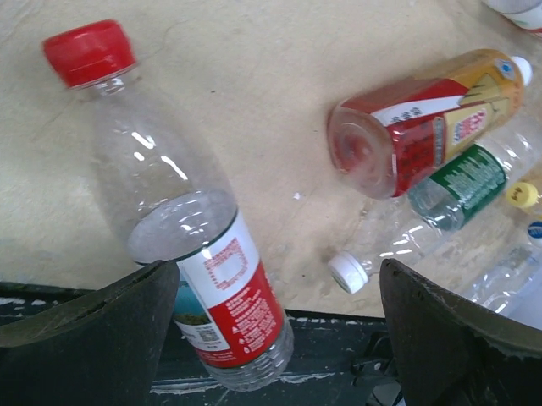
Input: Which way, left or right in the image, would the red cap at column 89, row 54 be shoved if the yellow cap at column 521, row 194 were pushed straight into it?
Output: Left.
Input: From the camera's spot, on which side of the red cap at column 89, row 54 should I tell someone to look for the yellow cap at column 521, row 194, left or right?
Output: Right.
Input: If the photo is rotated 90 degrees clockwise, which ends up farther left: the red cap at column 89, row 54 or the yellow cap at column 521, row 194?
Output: The yellow cap.
